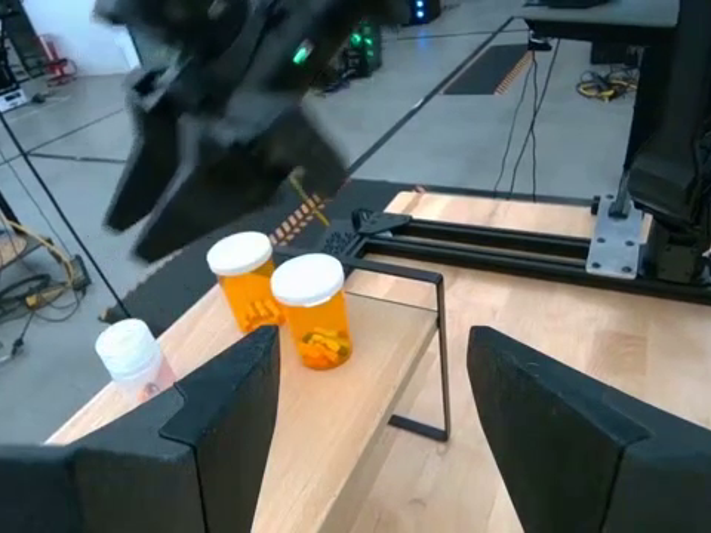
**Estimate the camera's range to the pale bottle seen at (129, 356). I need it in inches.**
Around 10.8 in.

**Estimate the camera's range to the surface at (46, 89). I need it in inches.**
Around 201.4 in.

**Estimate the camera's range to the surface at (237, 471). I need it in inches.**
Around 2.9 in.

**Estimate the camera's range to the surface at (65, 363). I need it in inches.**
Around 72.4 in.

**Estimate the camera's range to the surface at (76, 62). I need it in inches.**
Around 197.2 in.

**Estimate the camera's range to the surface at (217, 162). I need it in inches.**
Around 8.9 in.

